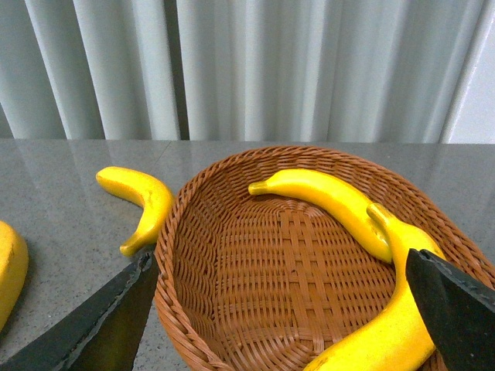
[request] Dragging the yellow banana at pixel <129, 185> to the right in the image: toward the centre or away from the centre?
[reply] toward the centre
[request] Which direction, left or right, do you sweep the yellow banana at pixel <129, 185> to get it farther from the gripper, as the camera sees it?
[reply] left
